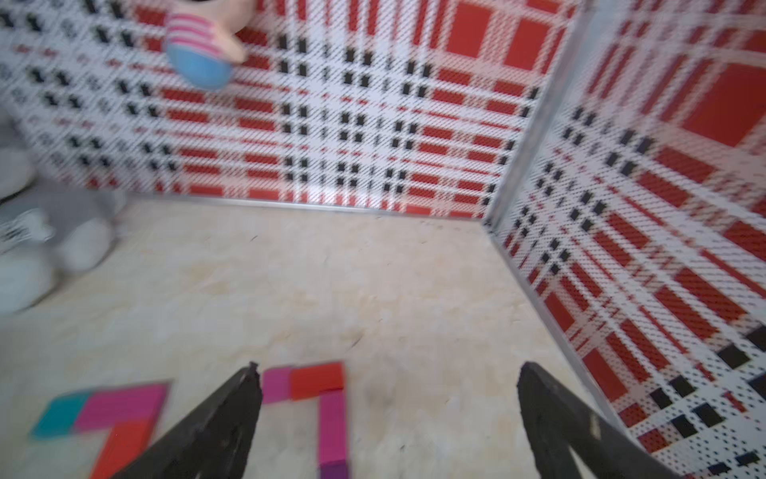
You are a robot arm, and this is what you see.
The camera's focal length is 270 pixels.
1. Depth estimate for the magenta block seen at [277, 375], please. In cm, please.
Close to 32.3 centimeters.
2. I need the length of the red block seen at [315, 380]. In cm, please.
6.1 centimeters or so.
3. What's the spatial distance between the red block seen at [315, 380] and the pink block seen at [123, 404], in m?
It comes to 0.187 meters.
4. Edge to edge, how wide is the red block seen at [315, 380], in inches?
Roughly 1.3 inches.
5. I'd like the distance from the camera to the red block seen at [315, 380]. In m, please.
The camera is 0.318 meters from the red block seen at [315, 380].
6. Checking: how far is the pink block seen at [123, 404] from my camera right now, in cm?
Its depth is about 26.8 centimeters.
